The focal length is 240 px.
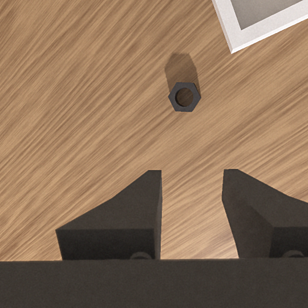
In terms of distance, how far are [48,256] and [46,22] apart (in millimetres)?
203

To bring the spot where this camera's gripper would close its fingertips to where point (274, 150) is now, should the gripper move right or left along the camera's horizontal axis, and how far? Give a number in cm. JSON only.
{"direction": "right", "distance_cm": 6.6}

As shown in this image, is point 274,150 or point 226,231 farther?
point 226,231

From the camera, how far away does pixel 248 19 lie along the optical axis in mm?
148

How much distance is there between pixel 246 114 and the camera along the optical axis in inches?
6.48

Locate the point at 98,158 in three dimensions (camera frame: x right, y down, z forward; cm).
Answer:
(-4.5, 0.3, 20.1)

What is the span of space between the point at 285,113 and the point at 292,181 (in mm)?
49

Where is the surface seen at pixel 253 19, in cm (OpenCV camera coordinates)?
(6.2, -8.4, 14.8)

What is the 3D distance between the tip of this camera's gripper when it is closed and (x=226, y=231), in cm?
9.7

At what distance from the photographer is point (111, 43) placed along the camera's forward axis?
17.6cm

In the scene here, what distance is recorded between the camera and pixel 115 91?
0.603 ft

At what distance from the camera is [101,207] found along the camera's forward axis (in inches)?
2.96

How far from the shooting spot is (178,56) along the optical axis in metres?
0.17

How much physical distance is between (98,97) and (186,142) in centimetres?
7.5

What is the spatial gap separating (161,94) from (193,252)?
130 mm

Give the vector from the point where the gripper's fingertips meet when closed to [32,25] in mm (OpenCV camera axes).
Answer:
(-109, -110, 75)

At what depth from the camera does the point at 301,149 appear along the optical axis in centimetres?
16.1

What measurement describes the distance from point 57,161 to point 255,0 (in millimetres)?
186

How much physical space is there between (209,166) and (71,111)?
11.6 centimetres

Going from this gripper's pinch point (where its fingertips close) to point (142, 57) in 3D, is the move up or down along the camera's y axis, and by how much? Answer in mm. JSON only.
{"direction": "up", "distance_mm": 82}

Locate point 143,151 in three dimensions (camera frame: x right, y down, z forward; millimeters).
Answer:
(-8, -2, 190)

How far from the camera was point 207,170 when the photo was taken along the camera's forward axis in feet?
0.59

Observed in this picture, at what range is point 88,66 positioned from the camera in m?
0.18
